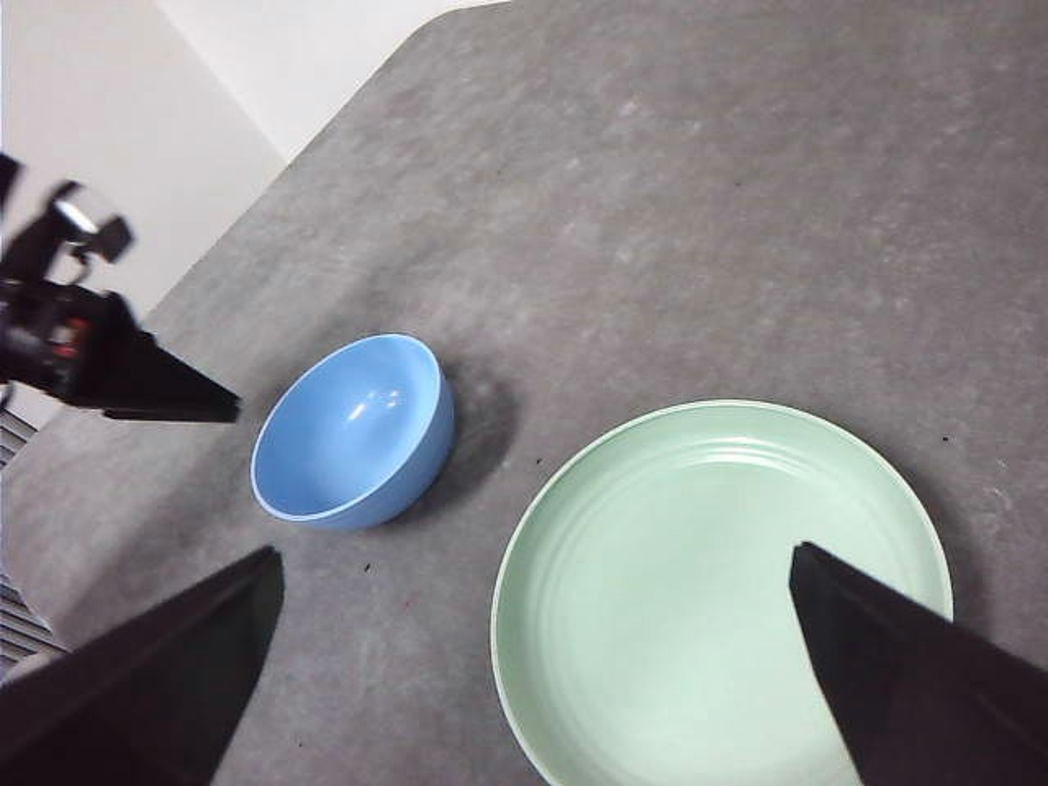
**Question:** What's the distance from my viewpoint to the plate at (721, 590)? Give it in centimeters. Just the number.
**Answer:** 34.1

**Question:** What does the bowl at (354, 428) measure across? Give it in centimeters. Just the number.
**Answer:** 12.9

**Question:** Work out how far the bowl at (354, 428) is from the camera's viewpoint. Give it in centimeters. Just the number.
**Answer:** 50.5

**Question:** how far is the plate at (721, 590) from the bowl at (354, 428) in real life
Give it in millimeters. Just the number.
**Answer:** 275

